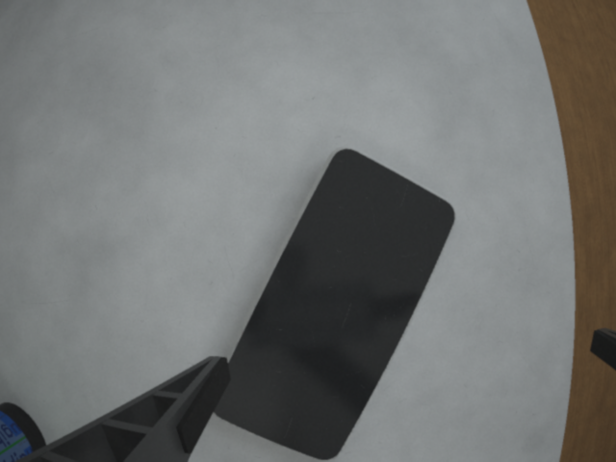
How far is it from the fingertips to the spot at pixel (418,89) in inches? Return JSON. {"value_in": 6.1}
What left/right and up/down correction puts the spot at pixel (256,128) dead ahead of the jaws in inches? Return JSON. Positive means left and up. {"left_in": 2.6, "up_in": 2.9}
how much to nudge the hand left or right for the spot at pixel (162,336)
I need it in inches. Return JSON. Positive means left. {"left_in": 4.4}
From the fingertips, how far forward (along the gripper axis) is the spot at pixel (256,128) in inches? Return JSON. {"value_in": 3.8}
